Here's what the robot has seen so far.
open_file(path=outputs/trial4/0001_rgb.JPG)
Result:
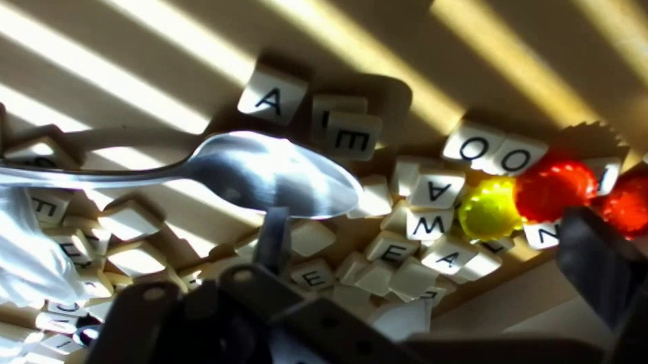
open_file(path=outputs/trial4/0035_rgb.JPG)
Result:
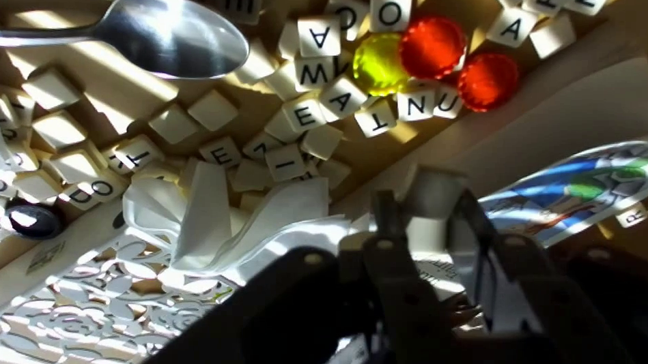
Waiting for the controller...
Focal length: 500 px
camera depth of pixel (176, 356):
9.0 centimetres
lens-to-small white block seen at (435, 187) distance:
15.9 centimetres
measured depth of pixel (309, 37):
22.6 centimetres
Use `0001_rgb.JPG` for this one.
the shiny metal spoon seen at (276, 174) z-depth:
18.2 centimetres
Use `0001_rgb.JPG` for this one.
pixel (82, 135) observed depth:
18.1 centimetres
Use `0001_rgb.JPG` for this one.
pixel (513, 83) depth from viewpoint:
17.1 centimetres
